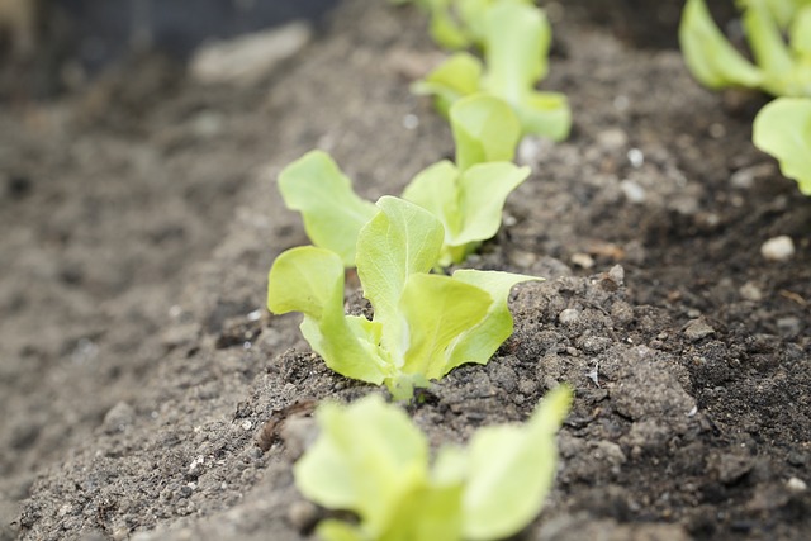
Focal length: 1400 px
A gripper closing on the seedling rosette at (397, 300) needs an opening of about 98 mm.
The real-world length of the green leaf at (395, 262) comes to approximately 68 mm.
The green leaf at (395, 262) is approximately 31 mm in width.
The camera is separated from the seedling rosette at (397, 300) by 579 mm.
